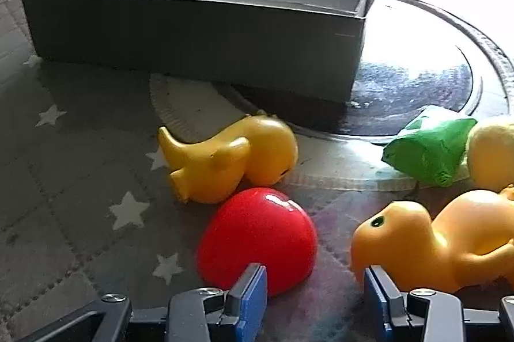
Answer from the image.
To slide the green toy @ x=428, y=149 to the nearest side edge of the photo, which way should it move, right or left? Right.
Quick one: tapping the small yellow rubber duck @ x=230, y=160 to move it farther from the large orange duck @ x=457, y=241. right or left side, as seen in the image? Right.
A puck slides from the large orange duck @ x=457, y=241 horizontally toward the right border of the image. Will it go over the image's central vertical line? No.
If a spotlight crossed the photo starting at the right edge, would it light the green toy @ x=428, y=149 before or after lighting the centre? Before.
